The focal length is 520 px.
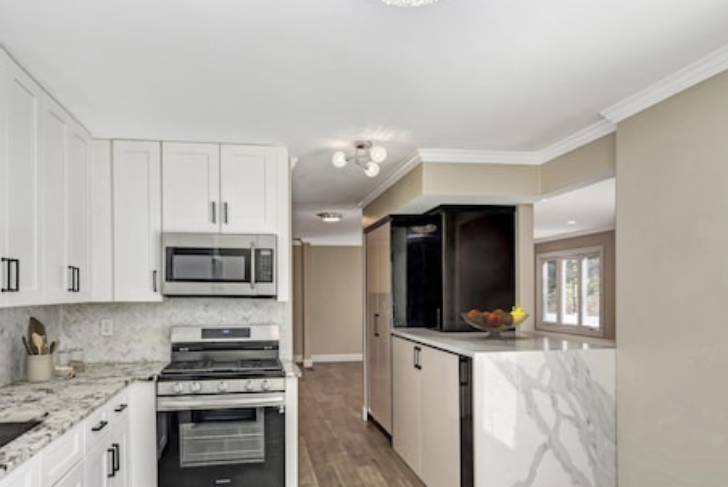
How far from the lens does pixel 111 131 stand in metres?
3.17

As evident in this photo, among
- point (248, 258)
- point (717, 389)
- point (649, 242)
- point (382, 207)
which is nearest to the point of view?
point (717, 389)

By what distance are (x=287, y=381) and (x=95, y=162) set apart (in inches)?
72.4

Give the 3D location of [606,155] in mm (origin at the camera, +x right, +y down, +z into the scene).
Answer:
(1447, -519, 3240)

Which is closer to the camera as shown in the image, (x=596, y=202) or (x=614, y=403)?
(x=614, y=403)

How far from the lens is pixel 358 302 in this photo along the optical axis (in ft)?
32.9

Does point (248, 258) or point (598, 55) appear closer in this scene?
point (598, 55)

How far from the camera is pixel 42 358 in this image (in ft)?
8.89

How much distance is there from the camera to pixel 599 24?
2.03m

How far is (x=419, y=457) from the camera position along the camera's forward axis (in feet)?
11.9

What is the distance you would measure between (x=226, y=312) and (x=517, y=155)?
7.83 feet

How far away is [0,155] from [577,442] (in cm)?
307

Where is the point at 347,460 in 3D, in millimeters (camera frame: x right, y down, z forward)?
(-140, 1748, 4086)

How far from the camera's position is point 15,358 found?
2.71 metres

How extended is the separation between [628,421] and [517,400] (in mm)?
584

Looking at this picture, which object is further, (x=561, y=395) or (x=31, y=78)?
(x=561, y=395)

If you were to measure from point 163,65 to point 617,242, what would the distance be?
8.15 feet

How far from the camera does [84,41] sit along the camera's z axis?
2.03 m

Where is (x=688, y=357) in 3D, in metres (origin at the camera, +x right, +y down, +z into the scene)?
(1.48, 0.53, 2.44)

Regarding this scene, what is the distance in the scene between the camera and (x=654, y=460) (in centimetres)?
261

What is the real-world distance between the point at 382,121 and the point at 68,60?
1.61 meters

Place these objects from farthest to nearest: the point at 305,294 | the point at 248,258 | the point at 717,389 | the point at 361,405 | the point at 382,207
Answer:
the point at 305,294, the point at 361,405, the point at 382,207, the point at 248,258, the point at 717,389

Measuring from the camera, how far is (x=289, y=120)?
2.98 m
